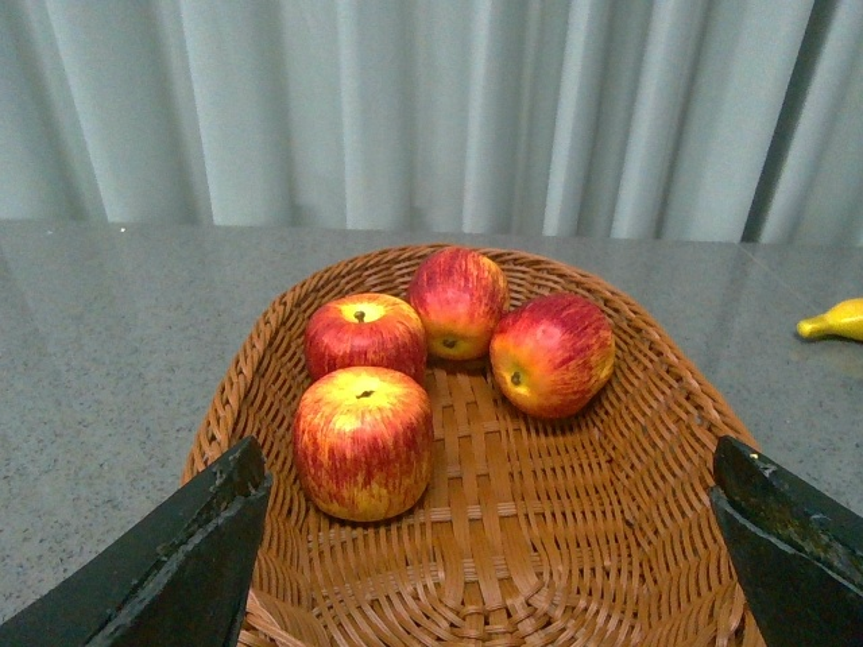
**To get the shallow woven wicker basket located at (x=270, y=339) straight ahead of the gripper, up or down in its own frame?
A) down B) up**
A

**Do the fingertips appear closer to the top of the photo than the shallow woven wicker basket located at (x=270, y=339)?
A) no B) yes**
A

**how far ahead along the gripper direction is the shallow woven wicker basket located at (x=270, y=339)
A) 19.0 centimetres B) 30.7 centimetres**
A

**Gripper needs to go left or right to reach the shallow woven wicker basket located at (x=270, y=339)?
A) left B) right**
A

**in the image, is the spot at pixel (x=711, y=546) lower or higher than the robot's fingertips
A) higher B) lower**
B

